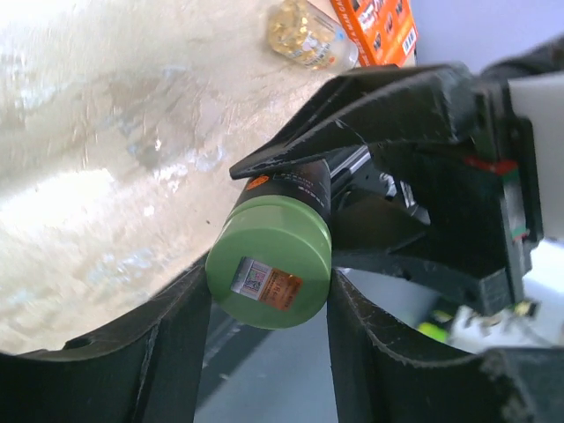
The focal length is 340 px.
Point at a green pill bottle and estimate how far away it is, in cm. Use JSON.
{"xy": [269, 257], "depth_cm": 12.7}
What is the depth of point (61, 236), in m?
0.252
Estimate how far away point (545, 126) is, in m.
0.104
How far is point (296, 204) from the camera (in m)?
0.142
